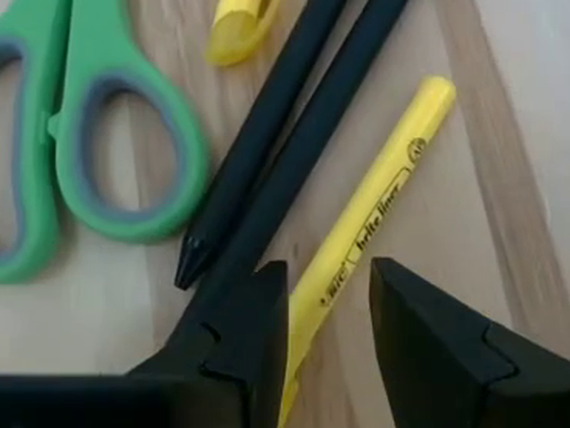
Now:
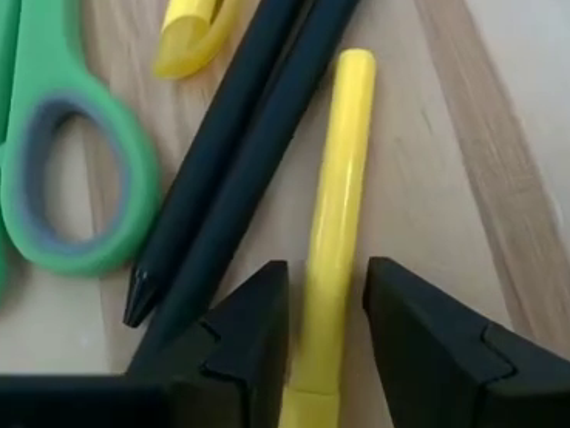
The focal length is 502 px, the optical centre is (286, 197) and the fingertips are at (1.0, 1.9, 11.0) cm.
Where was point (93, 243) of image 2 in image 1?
[145, 214]
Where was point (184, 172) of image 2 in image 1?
[233, 156]
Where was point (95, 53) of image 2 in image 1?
[141, 33]
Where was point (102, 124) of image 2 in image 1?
[157, 105]
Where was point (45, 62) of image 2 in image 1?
[99, 41]
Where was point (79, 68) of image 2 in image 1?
[133, 49]
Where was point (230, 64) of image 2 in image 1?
[277, 59]
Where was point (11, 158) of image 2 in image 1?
[67, 131]
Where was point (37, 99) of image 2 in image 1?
[92, 76]
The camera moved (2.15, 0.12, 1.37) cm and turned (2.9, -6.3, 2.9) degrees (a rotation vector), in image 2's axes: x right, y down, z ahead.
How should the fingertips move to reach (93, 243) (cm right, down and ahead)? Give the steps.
In image 1: (145, 214)
Lens distortion: small
With the camera's turn undone = (145, 214) rotated by (-2.9, 6.3, -2.9) degrees = (204, 244)
Shift in x = 204 − 93 = 111 px
Pixels from centre = 204 − 286 = -82 px
Depth = (focal length × move right − pixels from centre × move ahead) / shift = (502 × 2.15 − (-82) × 1.37) / 111 = (1079.3 − (-112.34)) / 111 = 1191.64 / 111 = 10.7 cm
Right of the camera = (x − centre x) × depth / focal length = (93 − 286) × 10.7 / 502 = -4.1 cm
Down from the camera = (y − centre y) × depth / focal length = (243 − 197) × 10.7 / 502 = 1.0 cm
Offset = (right, down, depth) − fingertips = (-4.1, 1.0, 10.7) − (1.0, 1.9, 11.0) = (-5.1, -0.9, -0.3) cm
Between the fingers? no
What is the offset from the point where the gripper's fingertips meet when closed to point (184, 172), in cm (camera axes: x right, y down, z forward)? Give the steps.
In image 1: (233, 156)
Lens distortion: small
With the camera's turn undone = (233, 156) rotated by (-2.9, 6.3, -2.9) degrees = (287, 183)
Shift in x = 287 − 184 = 103 px
Pixels from centre = 287 − 286 = 1 px
Depth = (focal length × move right − pixels from centre × move ahead) / shift = (502 × 2.15 − 1 × 1.37) / 103 = (1079.3 − 1.37) / 103 = 1077.93 / 103 = 10.5 cm
Right of the camera = (x − centre x) × depth / focal length = (184 − 286) × 10.5 / 502 = -2.1 cm
Down from the camera = (y − centre y) × depth / focal length = (172 − 197) × 10.5 / 502 = -0.5 cm
Offset = (right, down, depth) − fingertips = (-2.1, -0.5, 10.5) − (1.0, 1.9, 11.0) = (-3.1, -2.4, -0.5) cm
Between the fingers? no
